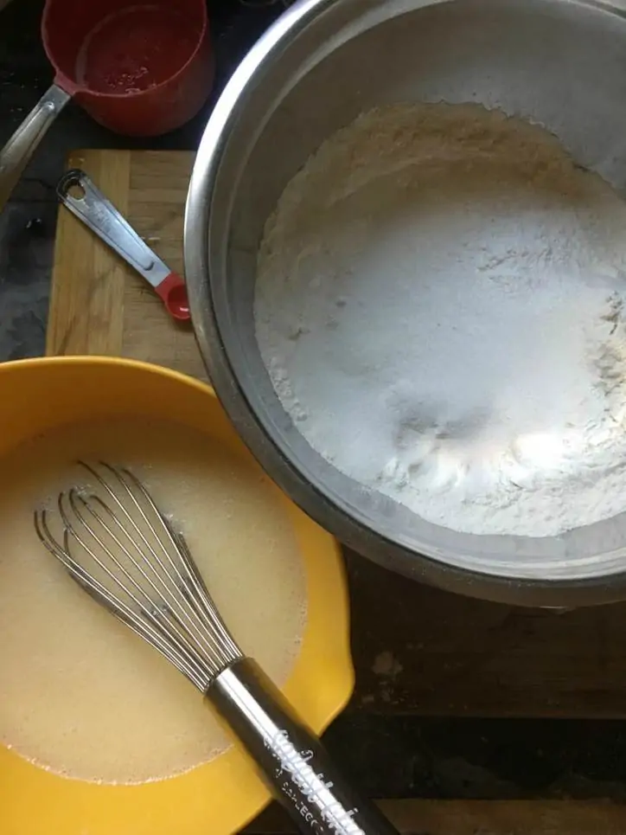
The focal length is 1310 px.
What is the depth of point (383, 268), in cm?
68.8
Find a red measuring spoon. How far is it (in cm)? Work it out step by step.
Pixel: (122, 239)
Edge pixels: (63, 175), (188, 320)
Size in the image = √((188 - 63)² + (320 - 175)²) = 191 px
Physical size ≈ 10.5 cm
Distance = focal length · physical size / size in the image = 1310 · 10.5 / 191 = 72.0 cm
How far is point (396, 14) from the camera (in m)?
0.643
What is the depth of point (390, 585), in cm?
70.4
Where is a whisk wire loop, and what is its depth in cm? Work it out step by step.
Pixel: (140, 571)
Edge pixels: (73, 488), (221, 670)
Size in the image = √((221 - 73)² + (670 - 488)²) = 235 px
Physical size ≈ 12.6 cm
Distance = focal length · physical size / size in the image = 1310 · 12.6 / 235 = 70.2 cm
